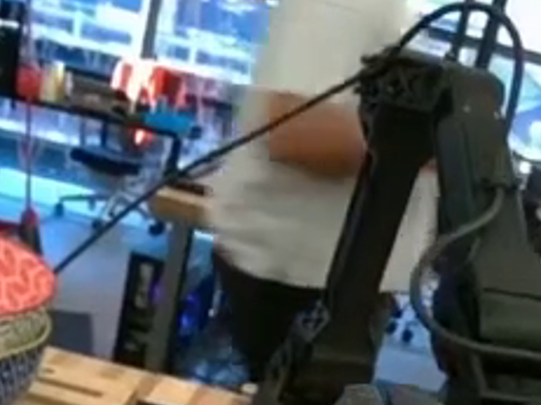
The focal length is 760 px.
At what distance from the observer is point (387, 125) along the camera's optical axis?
1.945 ft

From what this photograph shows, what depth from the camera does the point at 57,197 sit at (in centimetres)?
425.0

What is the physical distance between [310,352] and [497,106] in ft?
0.909

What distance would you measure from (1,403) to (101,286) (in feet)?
10.423

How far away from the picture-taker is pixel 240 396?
0.919m

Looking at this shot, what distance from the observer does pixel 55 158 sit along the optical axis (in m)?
4.262

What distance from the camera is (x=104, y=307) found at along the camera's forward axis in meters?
3.216

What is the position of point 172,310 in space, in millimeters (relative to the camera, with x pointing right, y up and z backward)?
(-265, -296, -2060)

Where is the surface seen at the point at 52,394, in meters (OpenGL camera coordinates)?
(-0.132, -0.117, -0.457)

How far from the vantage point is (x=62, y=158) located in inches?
167.34

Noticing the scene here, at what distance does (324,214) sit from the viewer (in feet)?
3.564

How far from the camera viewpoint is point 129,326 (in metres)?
2.636

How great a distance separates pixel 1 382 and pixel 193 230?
169.2 centimetres

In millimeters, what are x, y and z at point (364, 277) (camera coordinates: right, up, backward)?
(82, -66, -653)

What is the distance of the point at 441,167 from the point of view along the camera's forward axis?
20.61 inches

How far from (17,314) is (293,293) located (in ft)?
2.544
